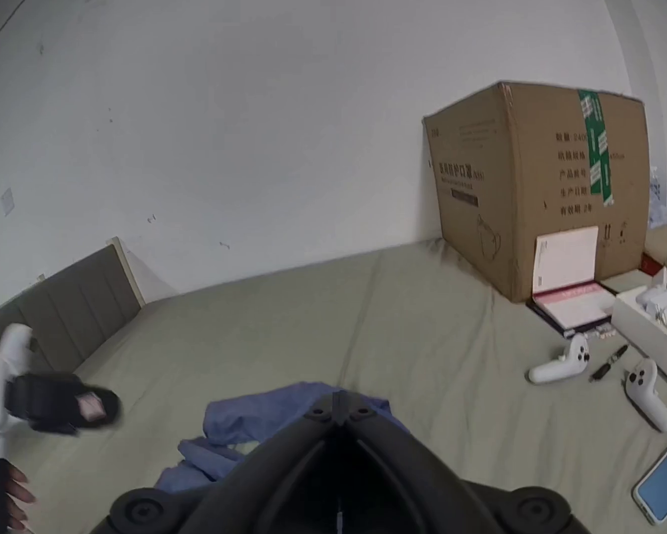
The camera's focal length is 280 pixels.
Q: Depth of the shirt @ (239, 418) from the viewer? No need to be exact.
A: The shirt @ (239, 418) sits about 16in away.
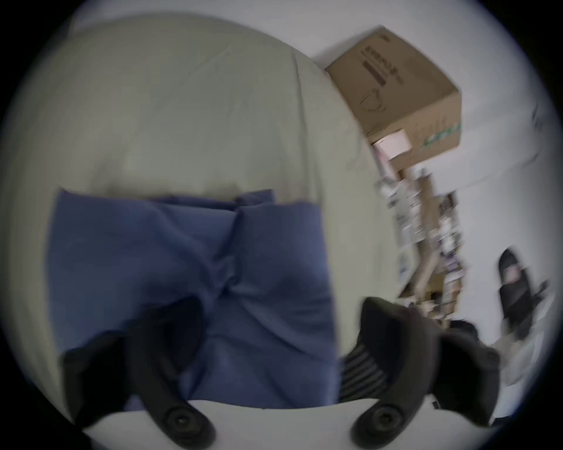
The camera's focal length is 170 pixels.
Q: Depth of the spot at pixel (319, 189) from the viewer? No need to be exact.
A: The spot at pixel (319, 189) sits about 9in away.
